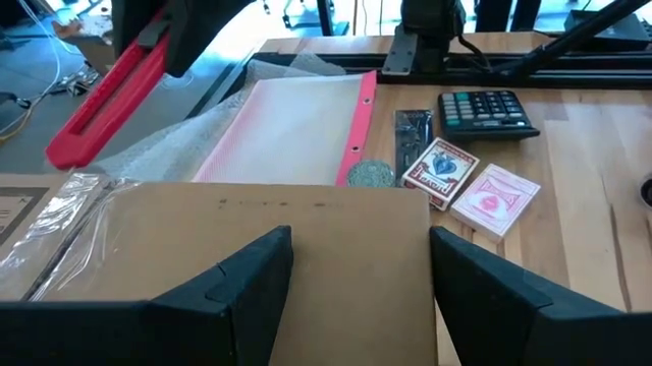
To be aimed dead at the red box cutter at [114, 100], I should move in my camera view up.
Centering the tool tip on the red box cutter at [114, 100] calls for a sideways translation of 11.6 centimeters left.
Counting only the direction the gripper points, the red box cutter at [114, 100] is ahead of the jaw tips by 6.8 centimeters.
